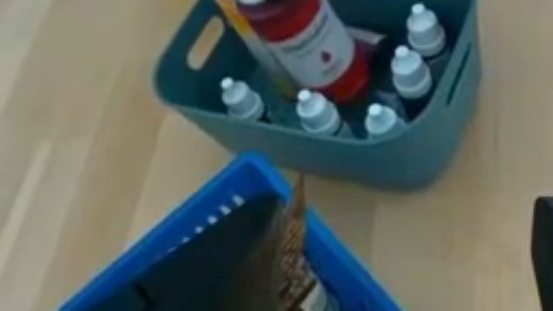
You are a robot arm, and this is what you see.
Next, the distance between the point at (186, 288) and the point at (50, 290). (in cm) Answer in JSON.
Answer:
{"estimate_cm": 34.4}
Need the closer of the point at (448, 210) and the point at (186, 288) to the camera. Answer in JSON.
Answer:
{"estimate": "point at (186, 288)"}
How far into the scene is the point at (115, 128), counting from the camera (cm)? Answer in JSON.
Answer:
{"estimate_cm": 44.7}
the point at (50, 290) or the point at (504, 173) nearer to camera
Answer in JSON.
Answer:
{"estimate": "point at (504, 173)"}
